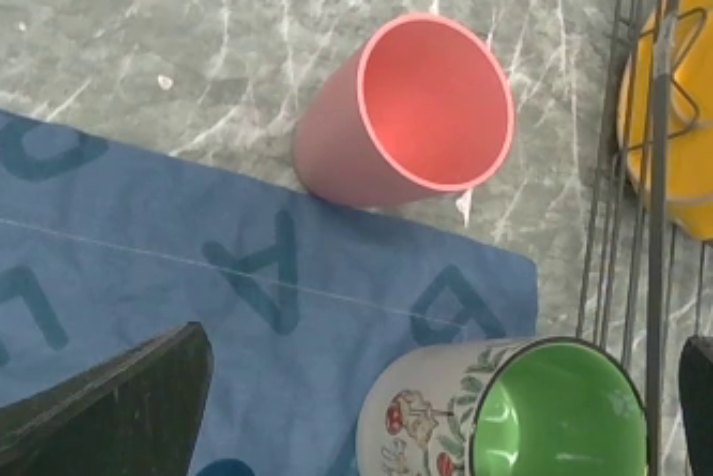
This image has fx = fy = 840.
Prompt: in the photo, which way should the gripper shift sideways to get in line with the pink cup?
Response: left

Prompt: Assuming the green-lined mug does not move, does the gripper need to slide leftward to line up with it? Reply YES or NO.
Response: NO

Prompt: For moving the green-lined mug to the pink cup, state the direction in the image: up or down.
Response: up

